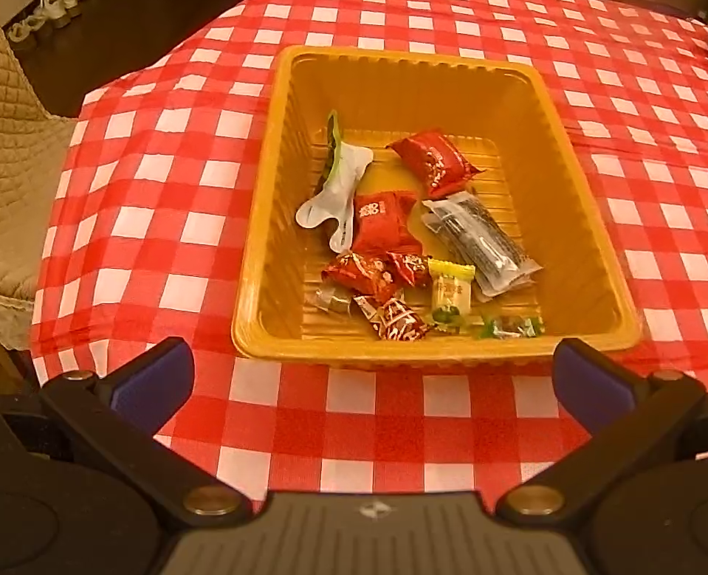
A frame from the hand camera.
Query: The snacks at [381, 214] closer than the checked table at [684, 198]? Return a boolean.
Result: True
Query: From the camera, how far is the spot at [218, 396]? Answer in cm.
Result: 30.7
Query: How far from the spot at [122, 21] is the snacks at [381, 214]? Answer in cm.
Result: 212.5
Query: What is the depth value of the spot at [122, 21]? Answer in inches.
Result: 76.4
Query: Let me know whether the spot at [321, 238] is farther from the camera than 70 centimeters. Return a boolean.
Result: False
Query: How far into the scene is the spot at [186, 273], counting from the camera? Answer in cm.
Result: 35.4
